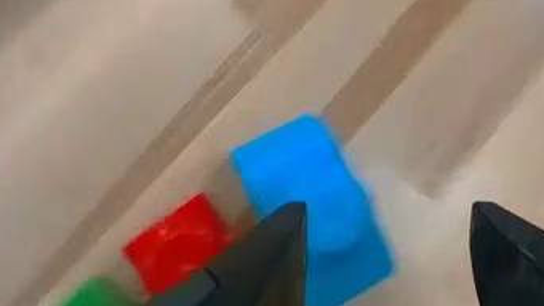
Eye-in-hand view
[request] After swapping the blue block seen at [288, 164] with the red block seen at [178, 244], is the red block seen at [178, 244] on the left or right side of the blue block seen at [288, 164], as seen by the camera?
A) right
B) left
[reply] A
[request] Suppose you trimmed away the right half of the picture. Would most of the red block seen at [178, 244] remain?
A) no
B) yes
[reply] B
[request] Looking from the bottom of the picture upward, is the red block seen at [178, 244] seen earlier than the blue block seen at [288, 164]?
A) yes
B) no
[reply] A
